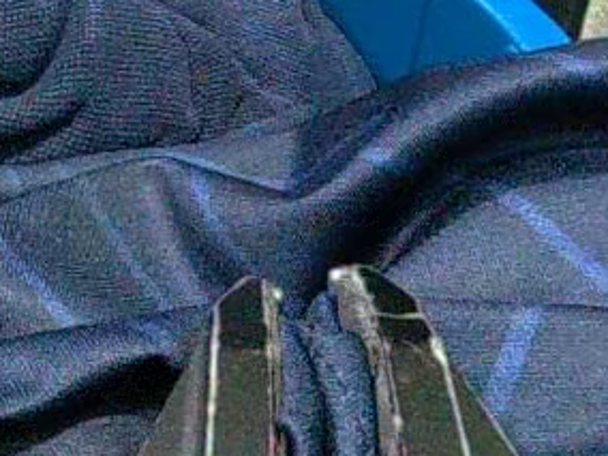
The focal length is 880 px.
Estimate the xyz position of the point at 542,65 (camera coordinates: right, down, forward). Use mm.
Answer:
(34, -23, 125)

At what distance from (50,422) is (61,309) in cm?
2.1

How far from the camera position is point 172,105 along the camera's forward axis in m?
0.186

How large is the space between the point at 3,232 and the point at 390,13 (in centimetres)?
21.8

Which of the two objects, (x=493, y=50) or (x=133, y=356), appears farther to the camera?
(x=493, y=50)

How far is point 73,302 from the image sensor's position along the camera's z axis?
0.127 m

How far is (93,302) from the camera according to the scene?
128 mm

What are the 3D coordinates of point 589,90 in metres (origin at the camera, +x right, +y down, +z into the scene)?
(0.040, -0.019, 0.124)

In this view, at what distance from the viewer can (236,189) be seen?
13.5 centimetres

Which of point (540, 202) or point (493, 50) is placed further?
point (493, 50)

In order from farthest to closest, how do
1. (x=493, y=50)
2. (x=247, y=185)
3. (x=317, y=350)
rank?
1. (x=493, y=50)
2. (x=247, y=185)
3. (x=317, y=350)

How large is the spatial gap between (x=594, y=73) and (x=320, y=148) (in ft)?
0.145

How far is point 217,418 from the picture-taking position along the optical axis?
0.274ft

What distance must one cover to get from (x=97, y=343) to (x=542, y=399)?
55 mm

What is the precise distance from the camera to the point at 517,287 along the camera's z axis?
4.78 inches

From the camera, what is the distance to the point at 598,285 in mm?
120

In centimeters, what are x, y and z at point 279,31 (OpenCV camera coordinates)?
(-0.7, -5.5, 24.1)

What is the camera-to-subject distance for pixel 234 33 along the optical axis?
9.20 inches

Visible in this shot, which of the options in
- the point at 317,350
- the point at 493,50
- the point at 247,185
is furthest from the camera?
the point at 493,50

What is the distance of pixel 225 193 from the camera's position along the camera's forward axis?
0.135m
